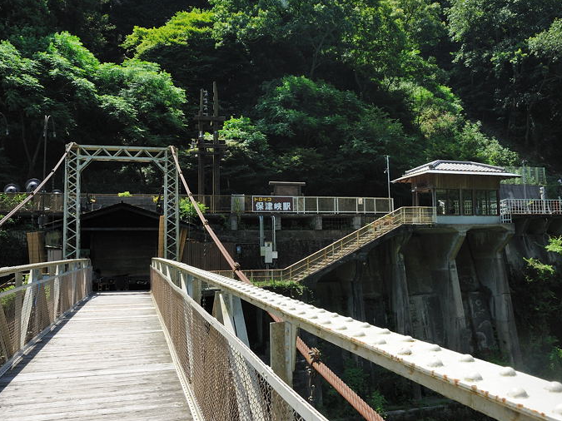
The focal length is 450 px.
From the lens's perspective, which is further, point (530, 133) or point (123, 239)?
point (530, 133)

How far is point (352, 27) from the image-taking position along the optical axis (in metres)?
42.3

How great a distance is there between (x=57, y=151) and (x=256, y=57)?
19798 mm

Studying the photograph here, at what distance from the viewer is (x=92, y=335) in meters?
8.02

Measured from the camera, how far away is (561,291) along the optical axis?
90.5ft

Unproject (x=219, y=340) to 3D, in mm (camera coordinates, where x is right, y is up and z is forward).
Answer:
(-455, -964, 3313)

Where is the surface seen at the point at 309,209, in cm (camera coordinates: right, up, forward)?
(164, 7, 2580)

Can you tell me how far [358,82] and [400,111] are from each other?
523 centimetres

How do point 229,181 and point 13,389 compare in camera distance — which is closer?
point 13,389

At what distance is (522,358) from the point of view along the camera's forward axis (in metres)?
25.0

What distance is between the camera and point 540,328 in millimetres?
25834

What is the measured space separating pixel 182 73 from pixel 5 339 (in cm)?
3910

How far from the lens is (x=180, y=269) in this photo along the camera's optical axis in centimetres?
688

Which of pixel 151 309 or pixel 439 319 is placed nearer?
pixel 151 309

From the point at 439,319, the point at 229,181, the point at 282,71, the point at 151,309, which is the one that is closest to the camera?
the point at 151,309

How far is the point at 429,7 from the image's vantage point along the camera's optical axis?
56052 millimetres

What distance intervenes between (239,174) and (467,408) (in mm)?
21912

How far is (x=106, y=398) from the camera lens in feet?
15.8

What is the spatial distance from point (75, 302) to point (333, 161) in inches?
1040

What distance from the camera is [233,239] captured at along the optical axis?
24.5 m

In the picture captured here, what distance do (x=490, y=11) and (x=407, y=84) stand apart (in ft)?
48.2

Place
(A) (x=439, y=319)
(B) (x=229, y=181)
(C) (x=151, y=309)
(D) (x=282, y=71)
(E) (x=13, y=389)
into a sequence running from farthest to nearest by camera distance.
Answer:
(D) (x=282, y=71), (B) (x=229, y=181), (A) (x=439, y=319), (C) (x=151, y=309), (E) (x=13, y=389)

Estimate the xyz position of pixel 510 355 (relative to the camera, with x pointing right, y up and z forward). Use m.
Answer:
(12.45, -7.87, 23.93)
